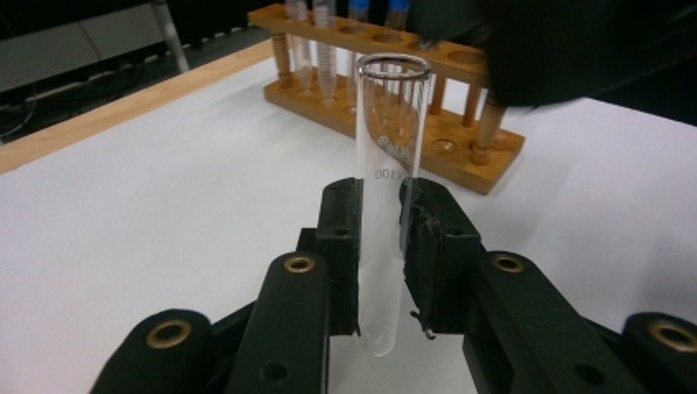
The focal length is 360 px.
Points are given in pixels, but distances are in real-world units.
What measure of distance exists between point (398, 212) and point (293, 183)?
8.07 inches

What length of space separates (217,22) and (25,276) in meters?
2.275

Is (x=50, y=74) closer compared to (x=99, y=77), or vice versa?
(x=50, y=74)

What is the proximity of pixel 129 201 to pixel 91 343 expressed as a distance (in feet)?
0.369

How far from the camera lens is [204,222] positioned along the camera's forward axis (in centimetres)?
24.8

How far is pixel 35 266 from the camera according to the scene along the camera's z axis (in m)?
0.225

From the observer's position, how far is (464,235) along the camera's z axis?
7.0 centimetres

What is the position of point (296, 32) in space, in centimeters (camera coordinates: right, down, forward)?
(-4.2, -13.5, 28.8)

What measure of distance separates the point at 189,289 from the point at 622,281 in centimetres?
25.2

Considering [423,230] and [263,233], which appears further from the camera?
[263,233]

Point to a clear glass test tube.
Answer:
(393,148)

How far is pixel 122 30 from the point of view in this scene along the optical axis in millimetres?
1447

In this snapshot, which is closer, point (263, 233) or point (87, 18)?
point (263, 233)

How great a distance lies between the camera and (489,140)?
248 millimetres

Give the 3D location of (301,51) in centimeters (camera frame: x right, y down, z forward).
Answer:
(-4.2, -13.0, 31.7)

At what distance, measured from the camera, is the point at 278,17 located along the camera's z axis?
30.0 cm

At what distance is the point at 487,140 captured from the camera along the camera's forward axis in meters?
0.248

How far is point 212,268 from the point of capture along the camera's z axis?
0.220 m
